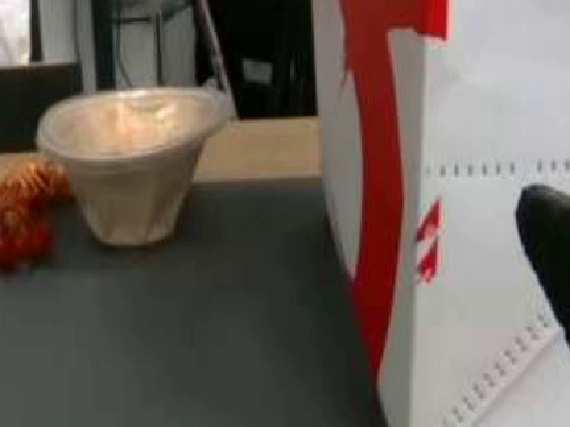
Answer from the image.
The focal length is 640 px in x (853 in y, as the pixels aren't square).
farther from camera (the spot at pixel x=438, y=34 vs the spot at pixel x=207, y=320): the spot at pixel x=207, y=320
the spot at pixel x=376, y=293 depth value: 11.2 inches
the spot at pixel x=207, y=320 to the spot at pixel x=376, y=293 straight line: 5.0 inches
sensor-to-spot at pixel x=247, y=240 distance: 19.0 inches
the spot at pixel x=429, y=369 distance from viewpoint: 9.6 inches
distance from camera to the spot at pixel x=308, y=139: 28.9 inches
